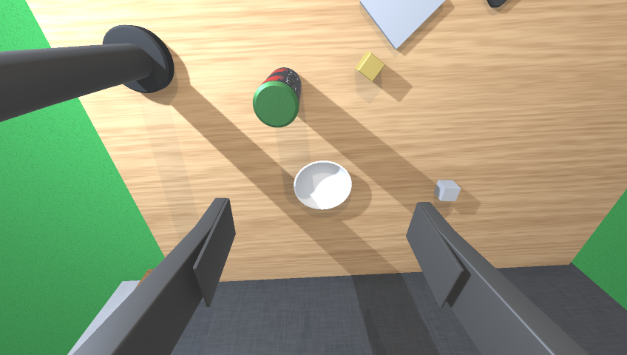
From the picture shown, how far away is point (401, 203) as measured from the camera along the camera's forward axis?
51.5 cm

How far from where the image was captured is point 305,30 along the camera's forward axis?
34.7 cm

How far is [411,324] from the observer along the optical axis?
0.523 metres

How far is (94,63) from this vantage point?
25.2 cm

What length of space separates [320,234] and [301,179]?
0.163m

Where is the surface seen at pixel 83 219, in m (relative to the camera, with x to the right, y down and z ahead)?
(-1.465, 0.267, 1.517)

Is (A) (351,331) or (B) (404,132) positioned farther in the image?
(A) (351,331)

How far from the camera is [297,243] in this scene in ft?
1.872

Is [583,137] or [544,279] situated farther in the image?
[544,279]

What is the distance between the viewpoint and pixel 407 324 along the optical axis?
523mm

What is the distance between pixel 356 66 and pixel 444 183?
0.942 ft

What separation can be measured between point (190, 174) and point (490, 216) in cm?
65.4

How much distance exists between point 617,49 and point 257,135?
58.8 centimetres

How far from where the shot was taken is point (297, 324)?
534mm

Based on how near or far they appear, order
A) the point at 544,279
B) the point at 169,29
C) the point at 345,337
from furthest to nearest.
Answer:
the point at 544,279 > the point at 345,337 > the point at 169,29

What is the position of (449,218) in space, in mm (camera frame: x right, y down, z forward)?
(308, 93, 540)

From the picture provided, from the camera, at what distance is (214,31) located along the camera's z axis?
345mm
